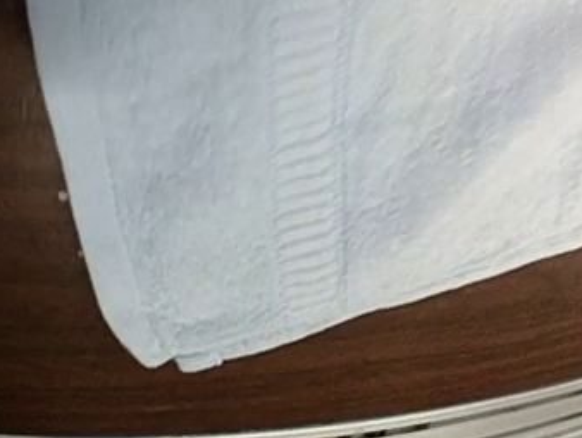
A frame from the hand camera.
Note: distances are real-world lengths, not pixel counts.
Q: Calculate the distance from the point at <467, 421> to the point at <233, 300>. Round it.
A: I'd say 20 cm.
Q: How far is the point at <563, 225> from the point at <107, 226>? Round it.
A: 19 cm
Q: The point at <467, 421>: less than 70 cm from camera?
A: Yes.
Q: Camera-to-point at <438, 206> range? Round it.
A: Maybe 20 cm.
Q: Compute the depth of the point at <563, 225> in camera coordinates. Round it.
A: About 23 cm from the camera.
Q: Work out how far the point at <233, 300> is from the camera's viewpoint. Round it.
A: It's roughly 20 cm from the lens.
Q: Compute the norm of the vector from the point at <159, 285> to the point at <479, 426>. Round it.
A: About 24 cm.
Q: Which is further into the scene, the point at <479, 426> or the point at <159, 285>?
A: The point at <479, 426> sits farther back.
